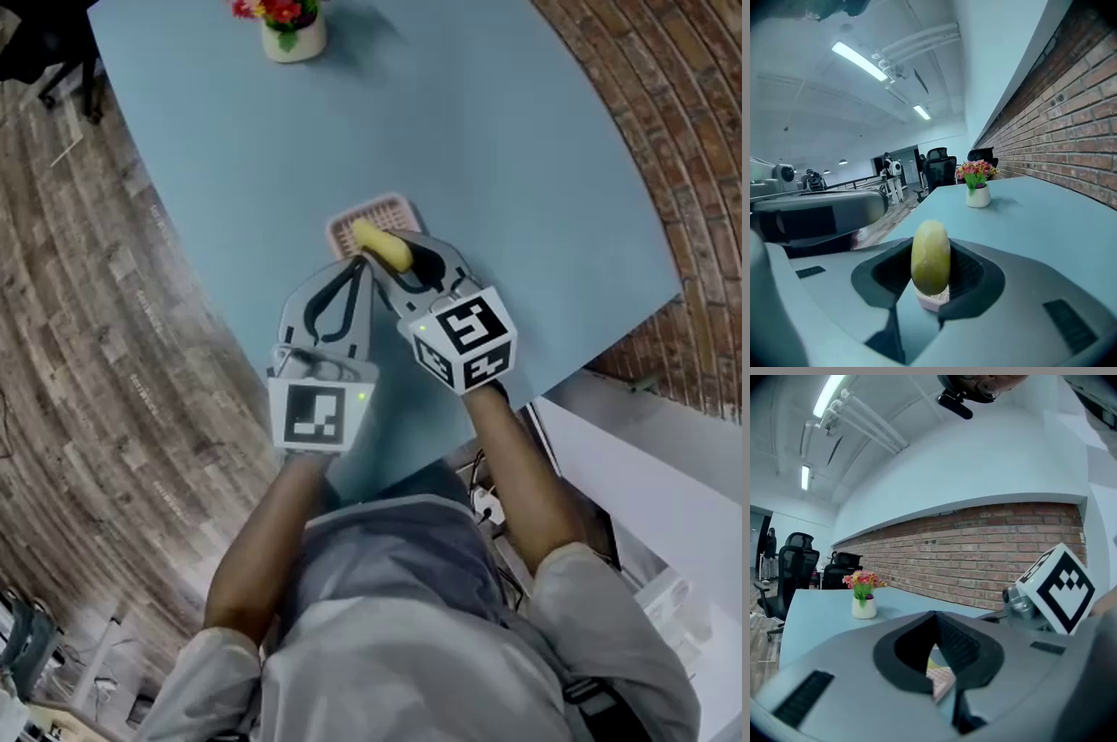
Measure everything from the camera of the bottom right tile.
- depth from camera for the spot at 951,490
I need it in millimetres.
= 671
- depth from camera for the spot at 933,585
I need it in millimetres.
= 805
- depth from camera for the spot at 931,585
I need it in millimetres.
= 815
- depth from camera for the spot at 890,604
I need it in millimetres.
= 575
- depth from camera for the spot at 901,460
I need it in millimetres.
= 1161
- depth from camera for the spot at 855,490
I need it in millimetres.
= 2209
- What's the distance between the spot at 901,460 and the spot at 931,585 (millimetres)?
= 1657
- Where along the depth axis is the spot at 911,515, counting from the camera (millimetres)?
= 906
